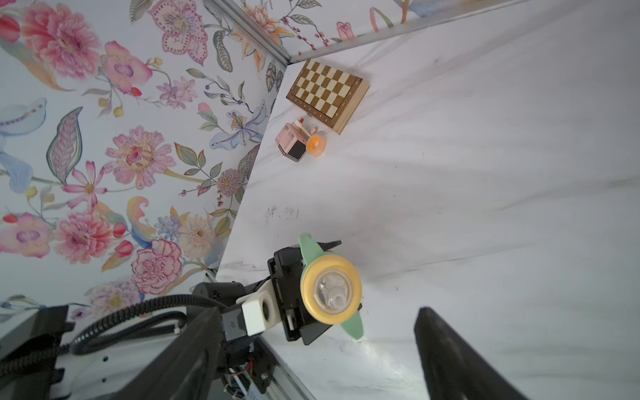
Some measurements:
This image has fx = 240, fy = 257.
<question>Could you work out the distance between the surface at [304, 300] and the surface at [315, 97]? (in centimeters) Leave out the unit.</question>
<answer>48.8</answer>
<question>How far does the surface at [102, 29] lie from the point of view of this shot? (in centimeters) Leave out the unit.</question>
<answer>49.6</answer>
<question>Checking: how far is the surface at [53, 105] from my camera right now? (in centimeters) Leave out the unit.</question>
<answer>47.5</answer>
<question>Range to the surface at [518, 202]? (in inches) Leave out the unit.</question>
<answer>12.4</answer>
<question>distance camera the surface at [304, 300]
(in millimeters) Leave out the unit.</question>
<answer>219</answer>
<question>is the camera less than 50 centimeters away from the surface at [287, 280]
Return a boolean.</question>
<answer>True</answer>
